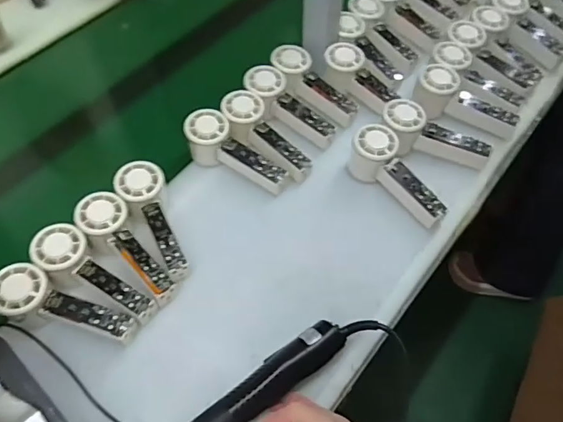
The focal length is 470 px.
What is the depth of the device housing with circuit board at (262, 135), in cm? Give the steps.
Opposite edges: (229, 92), (301, 182)
True size ≈ 15.4 cm
Size in pixels = √((301 - 229)² + (182 - 92)²) = 115 px
Distance = focal length · true size / size in pixels = 470 · 15.4 / 115 = 62.9 cm
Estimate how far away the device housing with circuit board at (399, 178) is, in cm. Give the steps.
Opposite edges: (351, 142), (446, 208)
True size ≈ 14.4 cm
Size in pixels = √((446 - 351)² + (208 - 142)²) = 116 px
Distance = focal length · true size / size in pixels = 470 · 14.4 / 116 = 58.3 cm
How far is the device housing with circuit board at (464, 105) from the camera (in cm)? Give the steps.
Opposite edges: (419, 71), (508, 138)
True size ≈ 15.6 cm
Size in pixels = √((508 - 419)² + (138 - 71)²) = 111 px
Distance = focal length · true size / size in pixels = 470 · 15.6 / 111 = 66.1 cm
